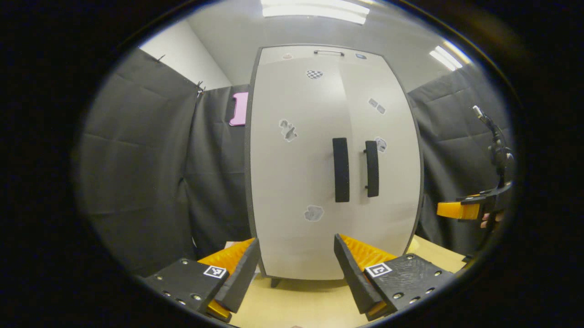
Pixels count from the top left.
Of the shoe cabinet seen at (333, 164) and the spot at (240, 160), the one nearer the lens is the shoe cabinet seen at (333, 164).
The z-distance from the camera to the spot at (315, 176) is 337 mm.
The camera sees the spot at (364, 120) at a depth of 328 mm.
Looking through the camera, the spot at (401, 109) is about 321 mm away.
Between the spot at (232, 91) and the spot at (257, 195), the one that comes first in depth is the spot at (257, 195).
